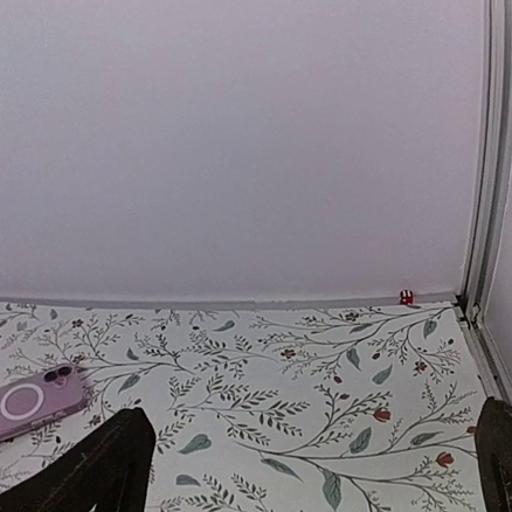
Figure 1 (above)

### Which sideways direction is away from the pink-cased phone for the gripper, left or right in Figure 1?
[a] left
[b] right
b

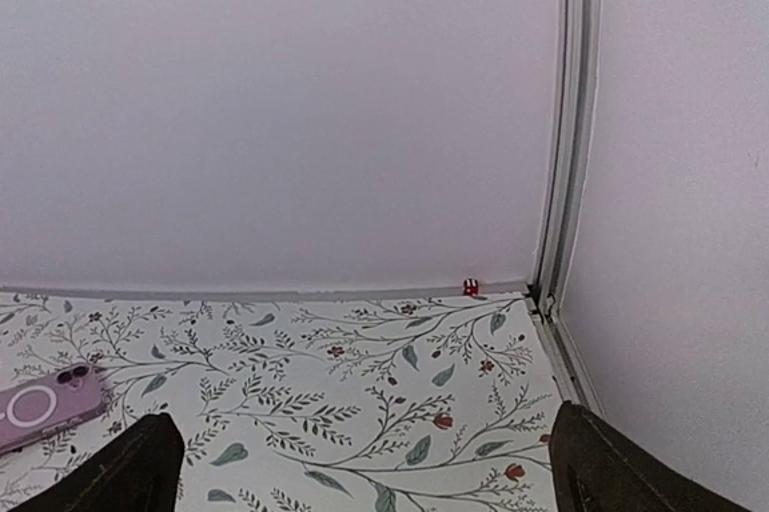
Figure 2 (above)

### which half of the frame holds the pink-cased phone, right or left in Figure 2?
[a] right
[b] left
b

